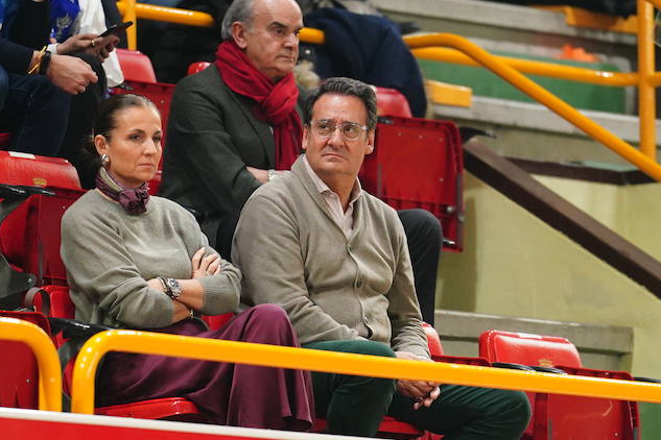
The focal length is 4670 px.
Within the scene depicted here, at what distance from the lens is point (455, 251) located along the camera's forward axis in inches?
665

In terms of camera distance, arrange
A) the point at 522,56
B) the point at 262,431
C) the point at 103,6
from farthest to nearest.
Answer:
the point at 522,56, the point at 103,6, the point at 262,431

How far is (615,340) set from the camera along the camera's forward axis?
53.7 feet

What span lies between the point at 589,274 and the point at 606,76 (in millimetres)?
1799

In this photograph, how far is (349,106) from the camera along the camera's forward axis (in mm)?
13038

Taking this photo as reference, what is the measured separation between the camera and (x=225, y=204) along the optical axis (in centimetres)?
1387

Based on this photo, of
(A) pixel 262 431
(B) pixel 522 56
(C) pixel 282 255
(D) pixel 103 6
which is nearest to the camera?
(A) pixel 262 431

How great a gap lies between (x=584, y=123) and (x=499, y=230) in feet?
2.06

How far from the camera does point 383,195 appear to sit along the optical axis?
16.2 metres

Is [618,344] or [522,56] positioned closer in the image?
[618,344]

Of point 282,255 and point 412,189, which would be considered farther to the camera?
point 412,189

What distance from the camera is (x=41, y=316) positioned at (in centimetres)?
1103

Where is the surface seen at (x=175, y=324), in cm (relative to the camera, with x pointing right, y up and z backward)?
(-40, -27, -1199)

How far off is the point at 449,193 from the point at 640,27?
224 cm

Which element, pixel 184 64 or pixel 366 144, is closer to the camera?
pixel 366 144

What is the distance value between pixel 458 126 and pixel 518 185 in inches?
31.3

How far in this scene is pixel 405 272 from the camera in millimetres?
13094

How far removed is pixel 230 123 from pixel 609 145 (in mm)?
3371

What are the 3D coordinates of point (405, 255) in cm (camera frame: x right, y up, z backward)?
(21, -10, -1315)

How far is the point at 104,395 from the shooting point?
1128cm

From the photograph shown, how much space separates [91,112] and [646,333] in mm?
2674

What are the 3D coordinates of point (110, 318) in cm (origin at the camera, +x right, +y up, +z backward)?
(-56, -25, -1192)

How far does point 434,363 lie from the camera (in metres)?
10.3
